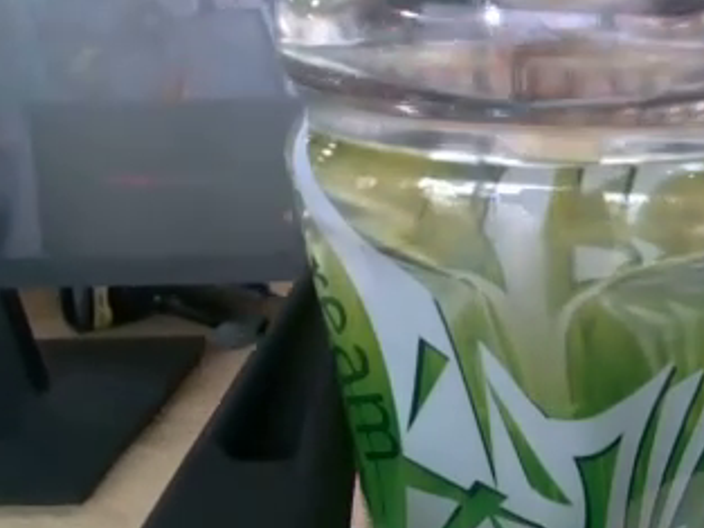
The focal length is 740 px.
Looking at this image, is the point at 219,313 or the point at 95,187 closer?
the point at 95,187

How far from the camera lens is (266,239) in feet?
1.370

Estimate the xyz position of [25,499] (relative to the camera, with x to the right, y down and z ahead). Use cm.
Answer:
(-17.5, 13.0, 44.0)

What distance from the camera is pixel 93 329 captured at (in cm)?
61.1

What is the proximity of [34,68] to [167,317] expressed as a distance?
9.32 inches

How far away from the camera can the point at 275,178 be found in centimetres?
41.1

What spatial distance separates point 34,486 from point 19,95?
0.218 meters

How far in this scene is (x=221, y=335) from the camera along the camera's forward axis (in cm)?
57.0

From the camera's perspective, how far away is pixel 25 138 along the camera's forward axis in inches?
17.61

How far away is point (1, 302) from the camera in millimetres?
506

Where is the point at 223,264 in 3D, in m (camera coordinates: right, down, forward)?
(-0.068, 0.000, 0.426)

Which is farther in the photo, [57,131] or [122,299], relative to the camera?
[122,299]

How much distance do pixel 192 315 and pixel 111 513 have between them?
0.201 meters

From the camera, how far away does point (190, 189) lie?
0.425m

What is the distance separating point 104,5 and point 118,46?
22 millimetres

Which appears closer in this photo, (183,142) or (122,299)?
(183,142)

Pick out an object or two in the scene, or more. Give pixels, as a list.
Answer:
- bottle (558, 315)

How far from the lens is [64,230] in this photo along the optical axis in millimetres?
448
